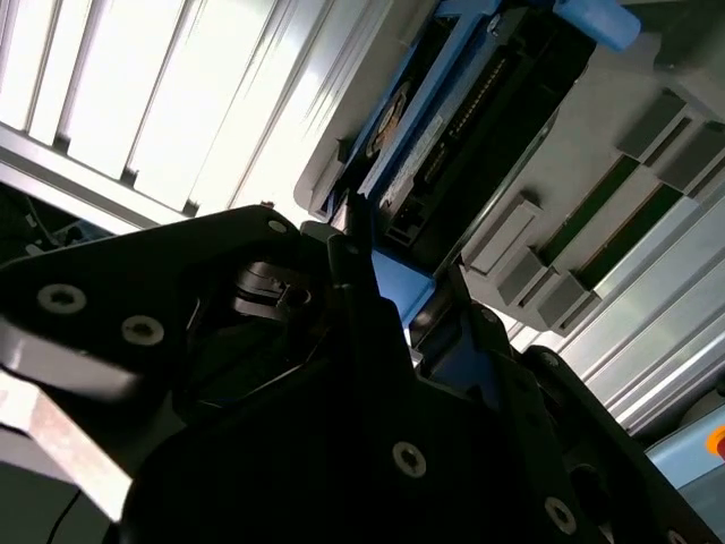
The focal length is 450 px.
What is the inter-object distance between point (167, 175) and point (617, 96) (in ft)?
0.857

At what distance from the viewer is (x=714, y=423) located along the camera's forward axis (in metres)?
0.333

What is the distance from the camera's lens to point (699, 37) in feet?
0.363

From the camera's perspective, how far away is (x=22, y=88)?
0.242 m

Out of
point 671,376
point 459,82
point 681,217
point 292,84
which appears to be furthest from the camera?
point 671,376

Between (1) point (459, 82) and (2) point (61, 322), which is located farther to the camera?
(1) point (459, 82)

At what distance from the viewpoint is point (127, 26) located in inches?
8.99

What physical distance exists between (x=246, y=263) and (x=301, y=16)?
18.2cm

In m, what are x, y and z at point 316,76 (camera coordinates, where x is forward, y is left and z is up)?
(0.243, 0.024, 0.105)

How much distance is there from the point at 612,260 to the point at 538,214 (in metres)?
0.064

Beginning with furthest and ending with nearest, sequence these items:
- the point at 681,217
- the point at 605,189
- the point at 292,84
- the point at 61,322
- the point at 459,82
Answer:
the point at 681,217 → the point at 605,189 → the point at 292,84 → the point at 459,82 → the point at 61,322

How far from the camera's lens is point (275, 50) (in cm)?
23.6

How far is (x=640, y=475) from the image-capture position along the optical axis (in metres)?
0.091

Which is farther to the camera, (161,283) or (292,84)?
(292,84)

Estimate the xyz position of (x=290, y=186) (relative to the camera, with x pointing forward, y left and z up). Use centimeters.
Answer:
(27.4, 4.3, 5.1)

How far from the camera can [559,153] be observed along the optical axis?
0.257 metres

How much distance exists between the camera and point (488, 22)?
0.408 ft

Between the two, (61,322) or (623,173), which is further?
(623,173)

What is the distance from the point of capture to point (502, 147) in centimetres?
12.1

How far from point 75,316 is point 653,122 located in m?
0.278

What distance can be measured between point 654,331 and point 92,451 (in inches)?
14.79

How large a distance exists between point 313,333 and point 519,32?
0.090 metres

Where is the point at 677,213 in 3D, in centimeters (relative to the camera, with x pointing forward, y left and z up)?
(28.7, -20.5, 3.6)
